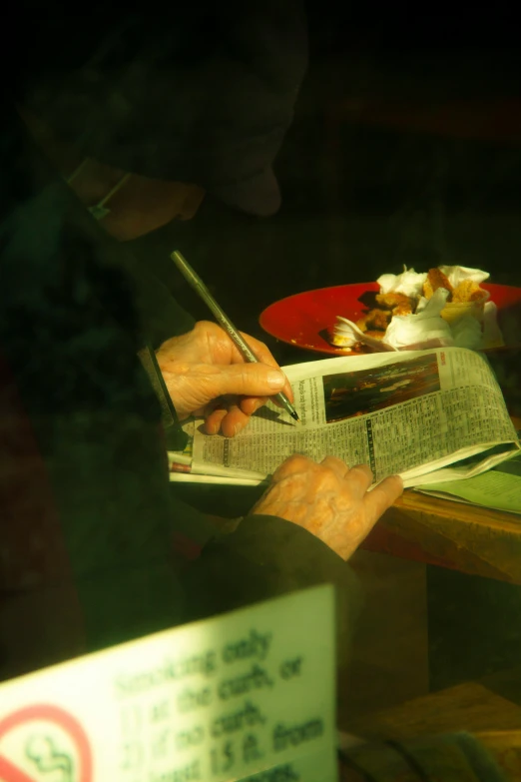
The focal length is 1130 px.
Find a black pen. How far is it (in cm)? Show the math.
Position in the image: (225, 322)
Edges: (175, 250), (298, 419)
Span in the image = √((298 - 175)² + (419 - 250)²) = 209 px
Actual span ≈ 13.5 cm
Depth = focal length × actual span / span in the image = 1130 × 13.5 / 209 = 73.0 cm
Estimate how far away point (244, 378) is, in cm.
68.7
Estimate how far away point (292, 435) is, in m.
0.66
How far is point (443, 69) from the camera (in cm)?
64.6
